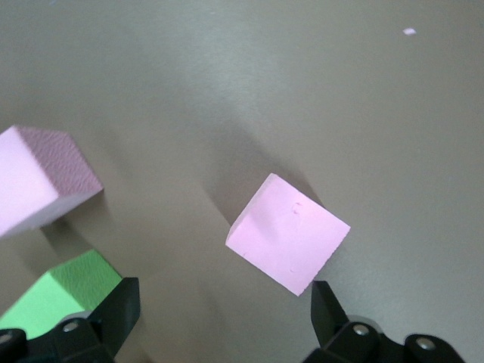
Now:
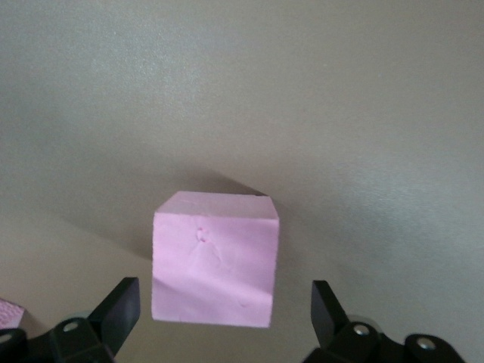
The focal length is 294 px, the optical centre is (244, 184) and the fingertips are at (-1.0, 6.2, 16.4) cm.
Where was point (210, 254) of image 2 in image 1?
[293, 223]
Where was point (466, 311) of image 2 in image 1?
out of view
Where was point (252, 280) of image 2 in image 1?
[308, 256]
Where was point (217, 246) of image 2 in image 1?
[301, 221]
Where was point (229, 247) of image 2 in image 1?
[308, 226]
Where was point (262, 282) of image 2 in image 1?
[314, 261]
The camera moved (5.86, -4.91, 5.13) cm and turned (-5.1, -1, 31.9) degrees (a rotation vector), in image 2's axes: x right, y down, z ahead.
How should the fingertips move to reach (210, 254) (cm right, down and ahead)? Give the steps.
Same point in image 1: (293, 223)
Lens distortion: small
Without the rotation = (293, 223) rotated by (5.1, 1, -31.9) degrees = (304, 165)
Disparity in x = 304 - 210 = 94 px
Pixels from centre = 304 - 244 = 60 px
Depth = (focal length * move right - pixels from centre * move ahead) / disparity = (294 * 5.86 - 60 * 5.13) / 94 = (1722.84 - 307.8) / 94 = 1415.04 / 94 = 15.1 cm
Right of the camera = (x - centre x) * depth / focal length = (210 - 244) * 15.1 / 294 = -1.7 cm
Down from the camera = (y - centre y) * depth / focal length = (254 - 184) * 15.1 / 294 = 3.6 cm
From the fingertips = (right, down, depth) - fingertips = (-1.7, 3.6, 15.1) - (-1.0, 6.2, 16.4) = (-0.7, -2.6, -1.3) cm
Would the fingertips close on that exact spot? no
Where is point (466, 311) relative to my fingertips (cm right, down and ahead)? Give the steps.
Same point in image 1: out of view, so can't triangulate
Depth: about 22.3 cm
Right of the camera: about 17.0 cm
Down from the camera: about 9.8 cm
From the fingertips = (right, down, depth) - fingertips = (17.0, 9.8, 22.3) - (-1.0, 6.2, 16.4) = (18.0, 3.6, 5.9) cm
Would the fingertips close on that exact spot? no
